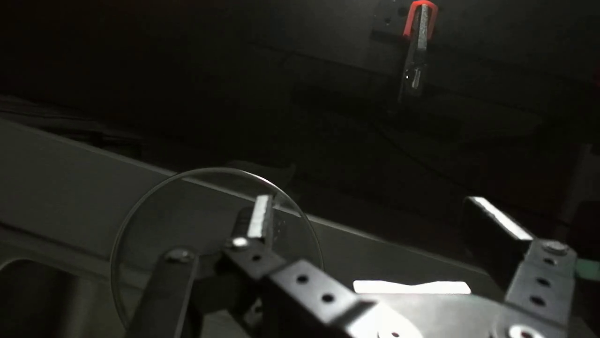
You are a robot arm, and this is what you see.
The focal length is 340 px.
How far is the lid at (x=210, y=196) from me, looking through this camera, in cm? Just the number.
41.1
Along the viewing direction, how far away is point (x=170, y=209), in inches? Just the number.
16.3
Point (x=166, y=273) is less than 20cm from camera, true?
Yes.
